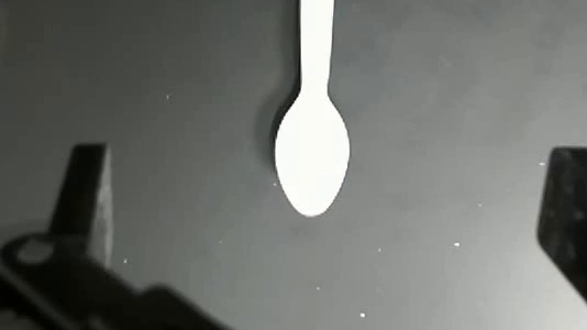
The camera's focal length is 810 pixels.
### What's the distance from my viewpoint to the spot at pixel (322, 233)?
Roughly 38.3 cm

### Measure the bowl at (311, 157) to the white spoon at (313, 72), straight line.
Roughly 4.0 cm

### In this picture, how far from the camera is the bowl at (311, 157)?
Roughly 36.1 cm

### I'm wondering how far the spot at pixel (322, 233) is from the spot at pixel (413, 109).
Roughly 7.2 cm

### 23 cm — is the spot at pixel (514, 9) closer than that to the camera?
No

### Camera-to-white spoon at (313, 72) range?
Roughly 34.4 cm

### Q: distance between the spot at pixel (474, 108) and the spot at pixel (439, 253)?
Roughly 7.3 cm

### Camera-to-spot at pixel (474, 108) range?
Roughly 36.4 cm

